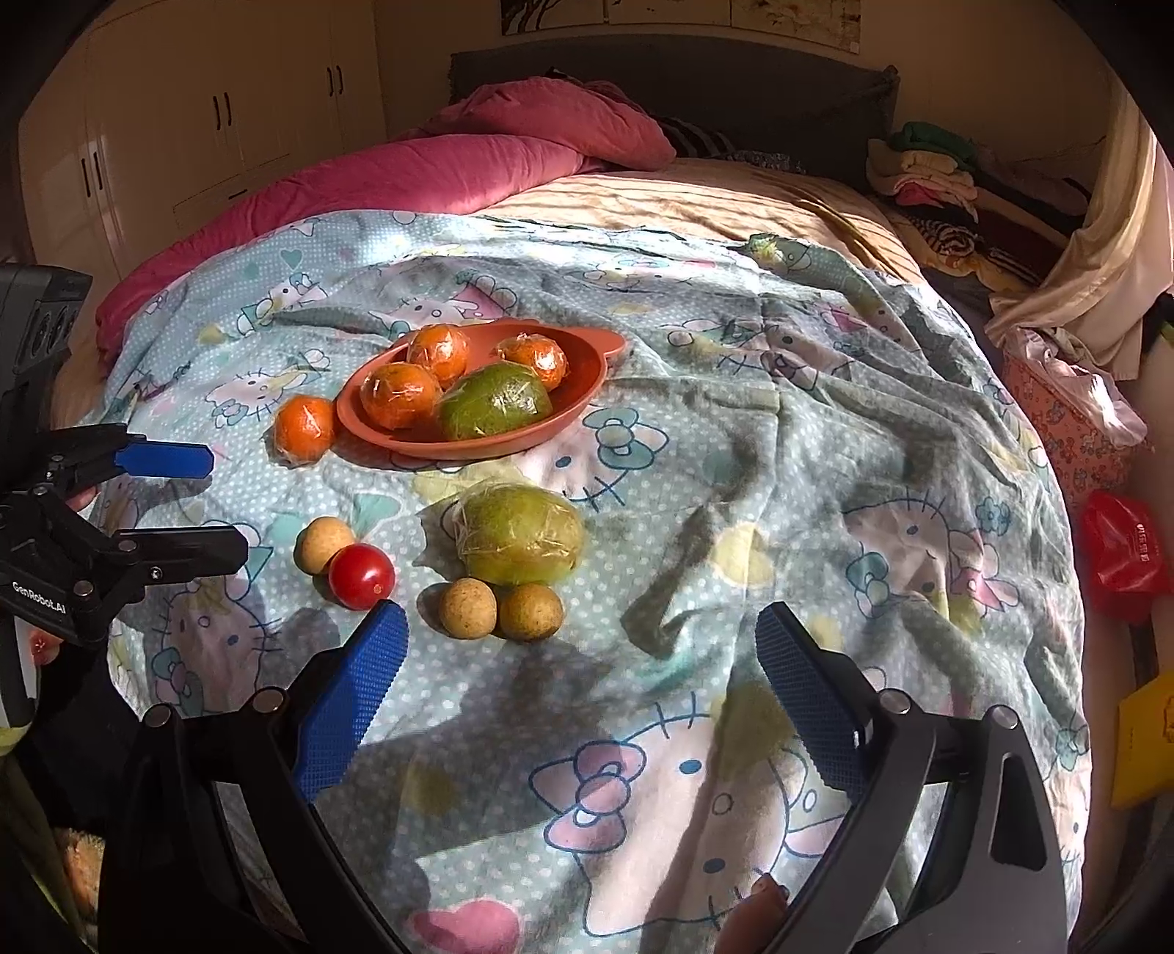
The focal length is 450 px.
Estimate the real-world distance between the pink quilt at (439, 175) and the wrapped green fruit at (495, 400).

0.600 meters.

Roughly how long would you say the wrapped green fruit at (495, 400) is?

0.053 meters.

What's the depth of the wrapped green fruit at (495, 400) in this frame?

0.194 meters.

Work out how far the red tomato at (360, 577) is from the camera's viewpoint.

0.163 meters.

